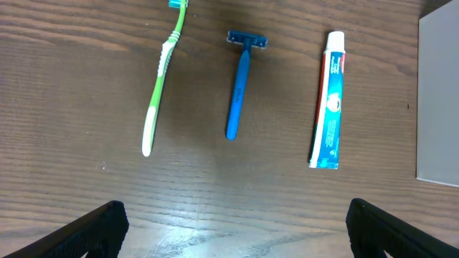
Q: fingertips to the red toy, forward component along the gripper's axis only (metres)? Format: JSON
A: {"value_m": null}
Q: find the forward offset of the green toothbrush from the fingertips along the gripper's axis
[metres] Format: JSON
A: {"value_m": 0.161}
